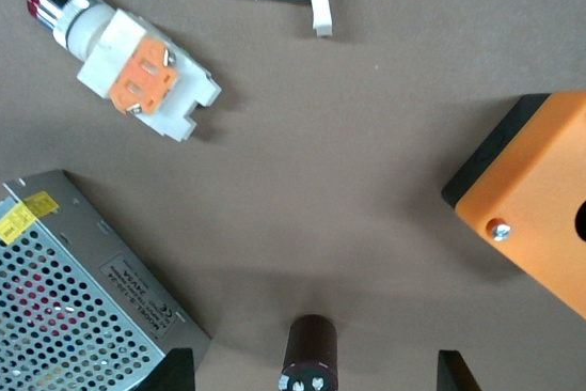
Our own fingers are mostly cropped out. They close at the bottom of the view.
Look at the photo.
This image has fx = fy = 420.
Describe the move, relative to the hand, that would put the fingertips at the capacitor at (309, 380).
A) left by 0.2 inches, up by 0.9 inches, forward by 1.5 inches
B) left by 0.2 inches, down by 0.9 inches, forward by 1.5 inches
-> B)
